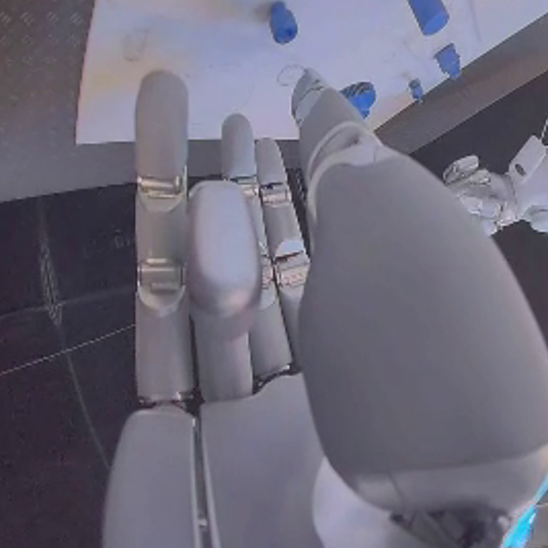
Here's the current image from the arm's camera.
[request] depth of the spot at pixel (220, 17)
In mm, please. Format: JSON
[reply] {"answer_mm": 122}
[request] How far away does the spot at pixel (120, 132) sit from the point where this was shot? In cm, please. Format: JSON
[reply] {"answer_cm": 18.9}
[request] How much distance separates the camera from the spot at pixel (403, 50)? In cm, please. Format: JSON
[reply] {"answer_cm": 19.4}
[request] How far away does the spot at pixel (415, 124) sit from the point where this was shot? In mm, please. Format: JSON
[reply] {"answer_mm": 453}
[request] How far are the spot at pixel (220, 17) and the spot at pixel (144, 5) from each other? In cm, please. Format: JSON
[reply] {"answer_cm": 4.2}
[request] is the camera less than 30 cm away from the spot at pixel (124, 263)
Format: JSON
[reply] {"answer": false}
